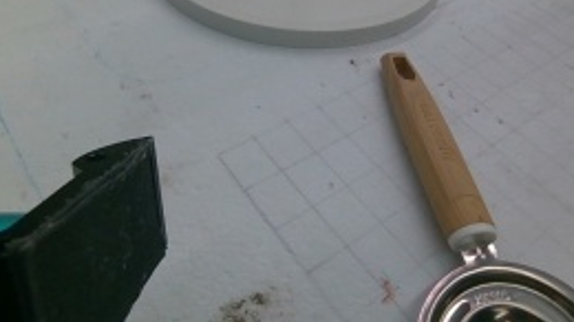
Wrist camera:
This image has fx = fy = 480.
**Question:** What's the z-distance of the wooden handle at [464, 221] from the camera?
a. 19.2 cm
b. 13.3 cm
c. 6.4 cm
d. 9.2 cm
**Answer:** a

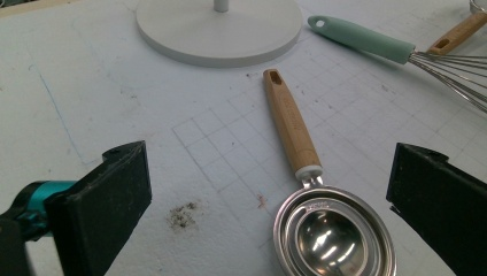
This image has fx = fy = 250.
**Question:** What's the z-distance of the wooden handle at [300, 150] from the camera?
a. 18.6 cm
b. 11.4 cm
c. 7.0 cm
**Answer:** a

